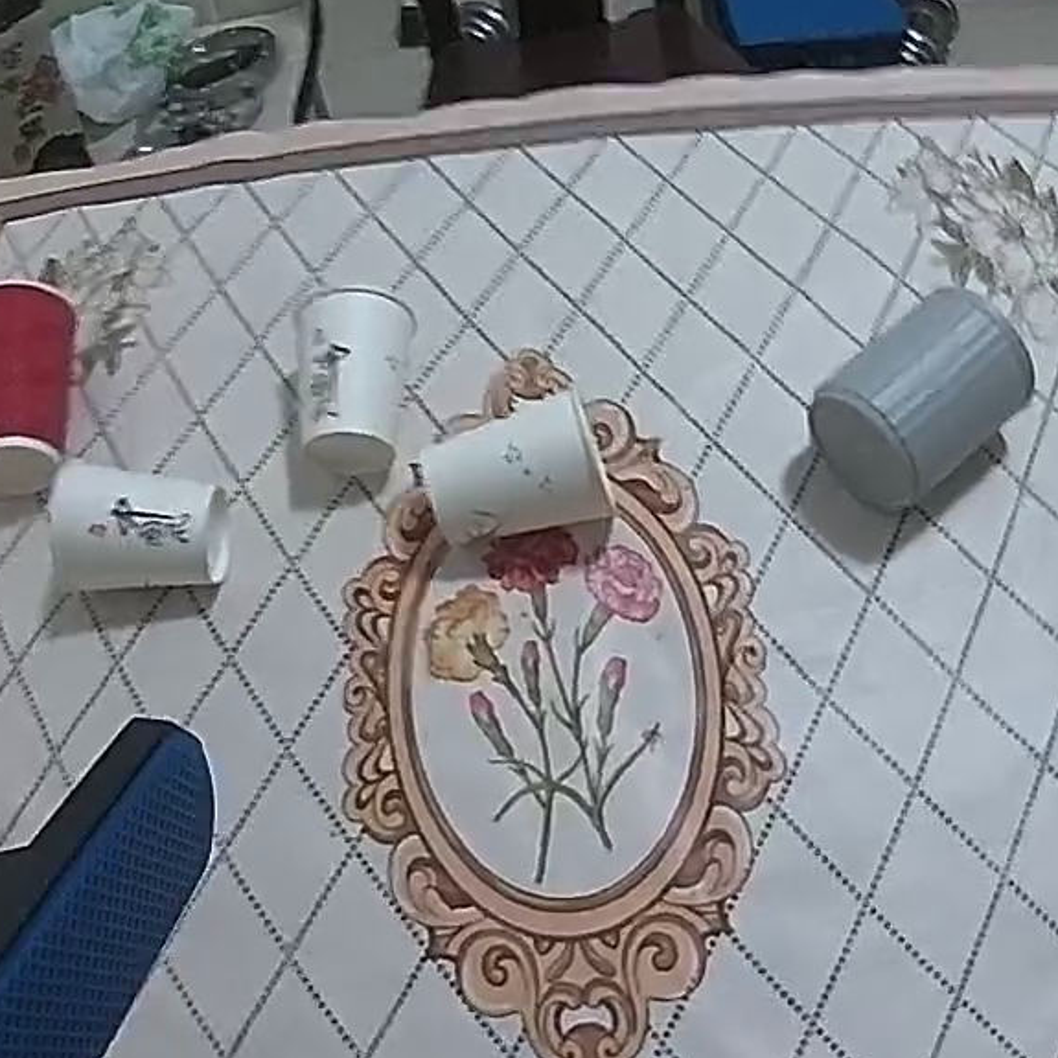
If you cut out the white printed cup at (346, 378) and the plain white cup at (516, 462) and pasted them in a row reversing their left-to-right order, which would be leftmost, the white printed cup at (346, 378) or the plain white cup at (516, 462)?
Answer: The plain white cup
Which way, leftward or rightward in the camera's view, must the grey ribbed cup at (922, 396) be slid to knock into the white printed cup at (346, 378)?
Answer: Leftward
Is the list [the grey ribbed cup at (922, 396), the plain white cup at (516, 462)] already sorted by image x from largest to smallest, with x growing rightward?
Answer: Yes
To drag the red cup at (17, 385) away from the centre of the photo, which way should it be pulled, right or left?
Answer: Left
